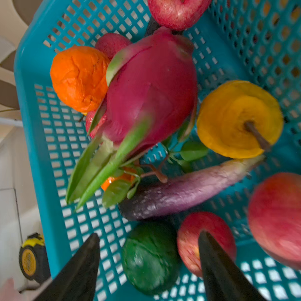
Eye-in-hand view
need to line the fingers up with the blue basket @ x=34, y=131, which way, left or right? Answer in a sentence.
To line up with the blue basket @ x=34, y=131, the gripper must shift left.
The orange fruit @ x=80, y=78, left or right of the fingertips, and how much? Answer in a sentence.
I need to move sideways to line up with the orange fruit @ x=80, y=78, and the move is 68 millimetres to the left.
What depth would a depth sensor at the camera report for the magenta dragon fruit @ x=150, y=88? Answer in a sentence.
The magenta dragon fruit @ x=150, y=88 lies at roughly 138 millimetres from the camera.
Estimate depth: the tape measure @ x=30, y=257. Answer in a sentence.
In camera coordinates, the tape measure @ x=30, y=257 has a depth of 307 millimetres.
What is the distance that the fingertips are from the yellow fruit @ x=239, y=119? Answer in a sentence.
Measured from the fingertips, the yellow fruit @ x=239, y=119 is 94 millimetres away.
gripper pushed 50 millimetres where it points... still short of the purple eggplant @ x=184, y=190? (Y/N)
Y
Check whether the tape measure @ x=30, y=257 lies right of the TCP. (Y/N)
N
